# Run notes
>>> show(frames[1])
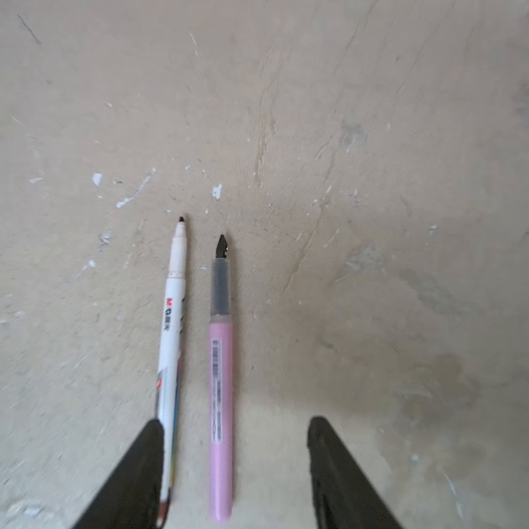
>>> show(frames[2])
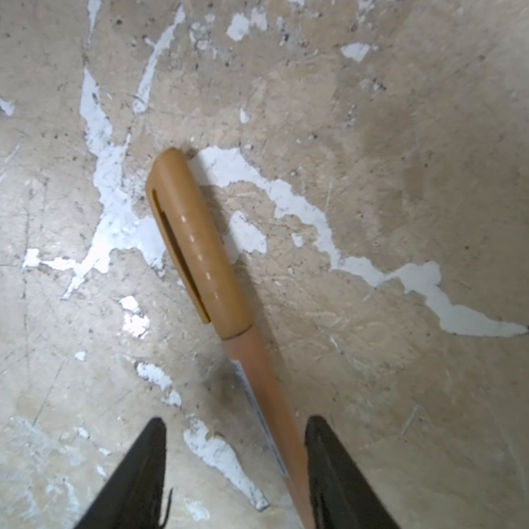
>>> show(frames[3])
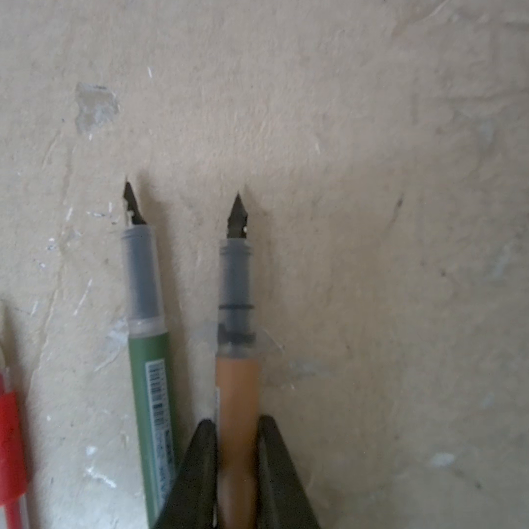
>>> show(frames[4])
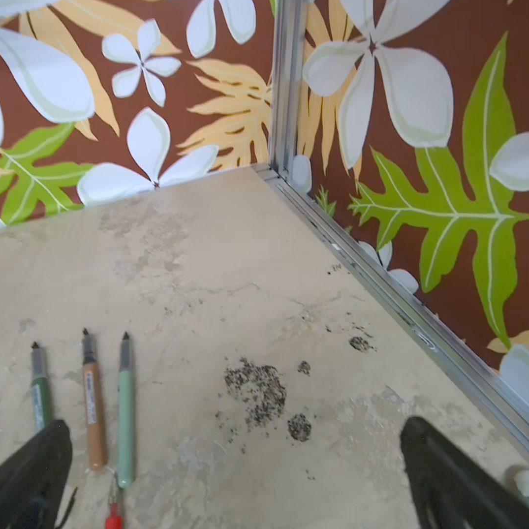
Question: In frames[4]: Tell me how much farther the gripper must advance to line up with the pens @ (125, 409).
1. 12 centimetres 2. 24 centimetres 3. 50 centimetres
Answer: 1

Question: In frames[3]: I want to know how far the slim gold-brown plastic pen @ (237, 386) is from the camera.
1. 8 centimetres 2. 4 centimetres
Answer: 1

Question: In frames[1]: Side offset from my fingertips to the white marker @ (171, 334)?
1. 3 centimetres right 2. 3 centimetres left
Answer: 2

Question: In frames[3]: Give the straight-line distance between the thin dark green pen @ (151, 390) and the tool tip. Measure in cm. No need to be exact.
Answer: 3 centimetres.

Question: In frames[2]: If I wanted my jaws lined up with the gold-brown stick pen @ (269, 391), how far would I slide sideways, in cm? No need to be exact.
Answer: 1 centimetre right.

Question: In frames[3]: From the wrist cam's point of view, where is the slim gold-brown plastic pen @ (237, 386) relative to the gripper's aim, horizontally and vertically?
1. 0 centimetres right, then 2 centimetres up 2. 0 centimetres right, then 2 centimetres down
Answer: 1

